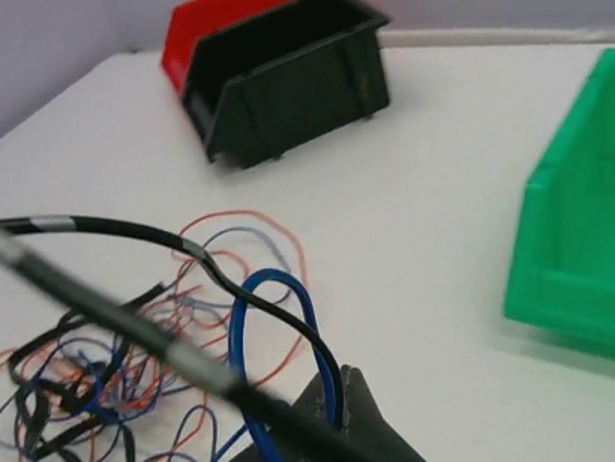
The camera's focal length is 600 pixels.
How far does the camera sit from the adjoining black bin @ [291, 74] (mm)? 462 mm
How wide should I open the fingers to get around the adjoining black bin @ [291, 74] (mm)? 177 mm
